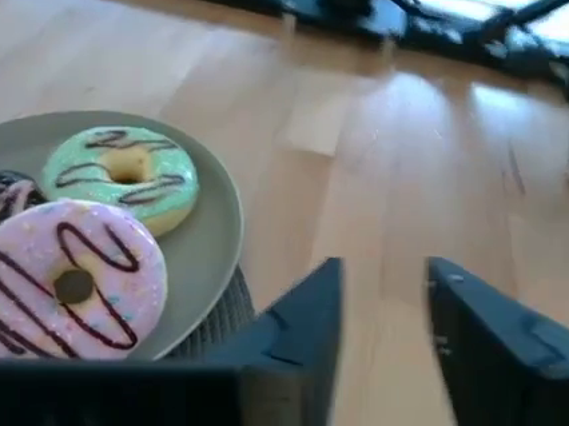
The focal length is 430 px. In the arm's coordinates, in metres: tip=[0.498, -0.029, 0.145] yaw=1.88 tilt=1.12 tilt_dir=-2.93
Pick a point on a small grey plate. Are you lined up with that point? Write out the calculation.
Small grey plate: pixel (225, 221)
Spot straight below the gripper: below the image
Gap right in the image: about -0.059 m
Gap up in the image: about 0.118 m
Image right, in the arm's axes = (cos(yaw), sin(yaw)) = (cos(1.88), sin(1.88)) = (-0.304, 0.953)
Image up, in the arm's axes = (-sin(yaw), cos(yaw)) = (-0.953, -0.304)
Move = gap right * image right + gap up * image up = -0.059 * (-0.304, 0.953) + 0.118 * (-0.953, -0.304) = (-0.095, -0.092) m
Goal = tip + move = (0.498, -0.029) + (-0.095, -0.092) = (0.403, -0.121) m
Distance to move = sqrt((-0.095)^2 + (-0.092)^2) = 0.132 m
Lined up (within 0.02 m)? 0.132 >= 0.02, so no
